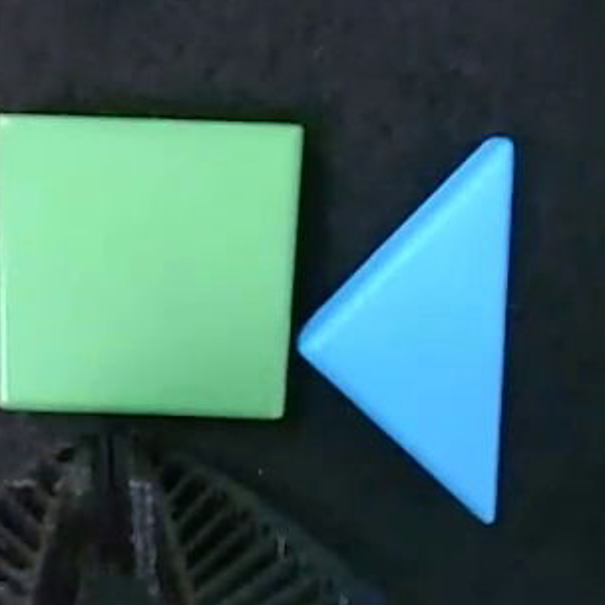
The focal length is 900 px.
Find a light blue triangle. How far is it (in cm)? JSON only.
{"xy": [424, 329], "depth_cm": 11.2}
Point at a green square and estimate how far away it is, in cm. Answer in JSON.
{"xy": [140, 265], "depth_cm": 11.1}
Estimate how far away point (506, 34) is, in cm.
11.2
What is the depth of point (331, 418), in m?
0.12
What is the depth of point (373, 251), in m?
0.12
